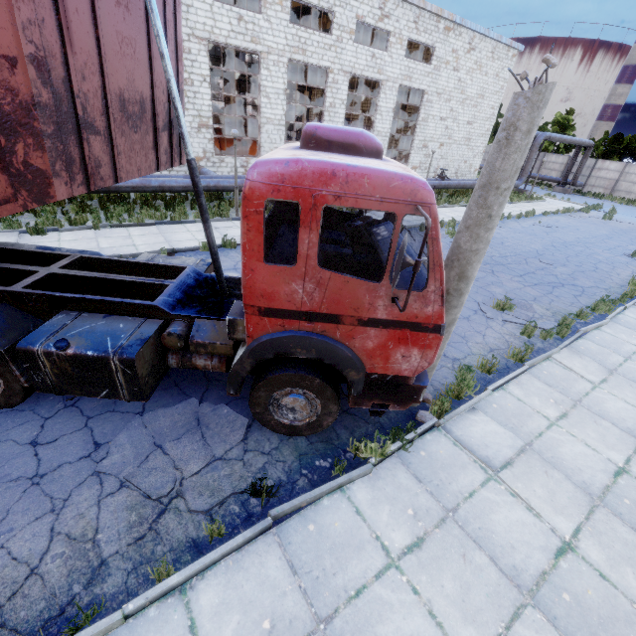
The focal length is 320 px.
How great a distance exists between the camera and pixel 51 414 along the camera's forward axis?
15.4 feet

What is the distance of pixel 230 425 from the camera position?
4801 mm

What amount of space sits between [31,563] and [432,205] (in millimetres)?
5295

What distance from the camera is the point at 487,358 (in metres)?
7.08

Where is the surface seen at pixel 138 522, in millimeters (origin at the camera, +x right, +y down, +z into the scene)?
(-2043, 2325, 3621)

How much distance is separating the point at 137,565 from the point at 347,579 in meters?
2.18

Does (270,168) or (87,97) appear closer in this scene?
(270,168)

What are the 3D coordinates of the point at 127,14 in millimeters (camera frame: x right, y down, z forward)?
(-2045, -3263, 3418)

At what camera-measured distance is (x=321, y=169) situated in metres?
2.84

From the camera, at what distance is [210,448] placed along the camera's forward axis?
4477 mm

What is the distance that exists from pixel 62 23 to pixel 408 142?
28815 mm

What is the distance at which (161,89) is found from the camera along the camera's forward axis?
4.34 meters

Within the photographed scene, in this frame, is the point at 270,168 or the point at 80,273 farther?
the point at 80,273

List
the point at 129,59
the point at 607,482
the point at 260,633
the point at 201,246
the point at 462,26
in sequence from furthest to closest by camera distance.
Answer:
the point at 462,26
the point at 201,246
the point at 607,482
the point at 129,59
the point at 260,633

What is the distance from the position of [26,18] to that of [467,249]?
187 inches

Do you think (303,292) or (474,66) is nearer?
(303,292)

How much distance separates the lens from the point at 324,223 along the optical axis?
19.2 feet

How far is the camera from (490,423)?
5.40m

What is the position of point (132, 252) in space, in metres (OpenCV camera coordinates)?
(-5.59, -1.96, 9.59)

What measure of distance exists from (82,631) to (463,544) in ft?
12.8

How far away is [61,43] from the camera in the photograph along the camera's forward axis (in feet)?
8.73

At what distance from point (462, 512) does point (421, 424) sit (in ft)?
4.55

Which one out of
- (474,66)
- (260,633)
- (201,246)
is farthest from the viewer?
(474,66)
